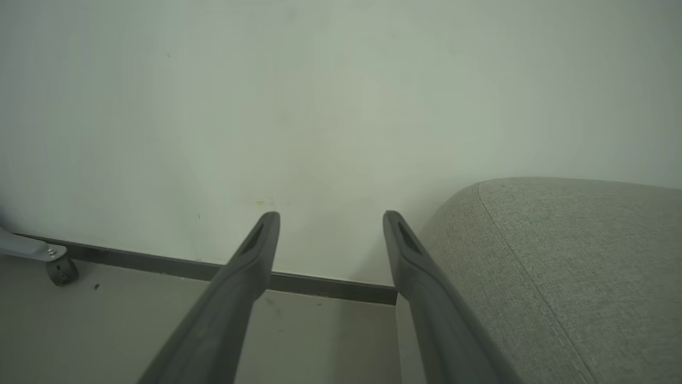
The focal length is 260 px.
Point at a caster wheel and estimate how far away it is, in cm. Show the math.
Pixel: (62, 271)
Endpoints: (57, 259), (67, 284)
Span in pixels = sqrt((67 - 57)^2 + (284 - 259)^2) = 27 px
Physical span ≈ 5.3 cm
Distance from the camera = focal length * physical span / span in pixels = 260 * 5.3 / 27 = 51.0 cm
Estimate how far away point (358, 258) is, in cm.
46.7
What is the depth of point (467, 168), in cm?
35.4
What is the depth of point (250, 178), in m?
0.41
